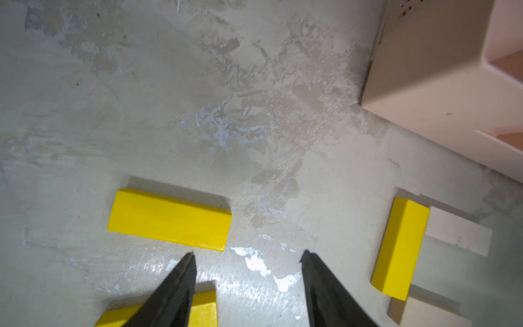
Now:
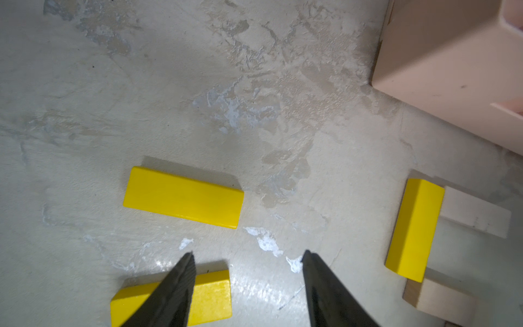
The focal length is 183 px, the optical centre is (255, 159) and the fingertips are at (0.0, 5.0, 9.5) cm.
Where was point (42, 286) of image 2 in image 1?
[22, 311]
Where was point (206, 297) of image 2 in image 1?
[192, 321]
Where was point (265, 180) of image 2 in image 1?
[254, 200]
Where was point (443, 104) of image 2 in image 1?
[430, 127]
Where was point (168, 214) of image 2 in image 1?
[153, 237]
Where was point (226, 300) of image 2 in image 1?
[213, 322]
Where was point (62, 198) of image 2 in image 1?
[44, 220]
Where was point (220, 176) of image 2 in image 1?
[208, 196]
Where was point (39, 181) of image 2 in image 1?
[20, 203]
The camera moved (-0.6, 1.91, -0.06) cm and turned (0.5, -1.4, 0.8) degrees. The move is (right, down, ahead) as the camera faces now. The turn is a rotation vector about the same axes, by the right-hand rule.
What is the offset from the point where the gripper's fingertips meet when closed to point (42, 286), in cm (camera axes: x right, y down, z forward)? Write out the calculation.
Same point in image 1: (22, 311)
Lens distortion: small
With the camera's turn undone = (22, 311) rotated by (-0.5, 1.4, -0.8) degrees = (34, 312)
Disparity in y = 312 - 286 = 26 px
Pixels from centre = 312 - 159 = 153 px
Depth = (focal length * move down - pixels from centre * move ahead) / disparity = (183 * 1.91 - 153 * (-0.06)) / 26 = (349.53 - (-9.18)) / 26 = 358.71 / 26 = 13.8 cm
Right of the camera ~ -16.1 cm
Down from the camera ~ 9.0 cm
Offset = (right, down, depth) - fingertips = (-16.1, 9.0, 13.8) - (0.0, 5.0, 9.5) = (-16.1, 4.0, 4.3) cm
Between the fingers? no
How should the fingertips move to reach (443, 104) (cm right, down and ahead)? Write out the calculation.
Same point in image 1: (430, 127)
Lens distortion: small
With the camera's turn undone = (430, 127) rotated by (-0.5, 1.4, -0.8) degrees = (438, 125)
Disparity in y = 125 - 104 = 21 px
Pixels from centre = 125 - 159 = -34 px
Depth = (focal length * move down - pixels from centre * move ahead) / disparity = (183 * 1.91 - (-34) * (-0.06)) / 21 = (349.53 - 2.04) / 21 = 347.49 / 21 = 16.5 cm
Right of the camera ~ 16.9 cm
Down from the camera ~ -4.7 cm
Offset = (right, down, depth) - fingertips = (16.9, -4.7, 16.5) - (0.0, 5.0, 9.5) = (16.9, -9.7, 7.0) cm
Between the fingers? no
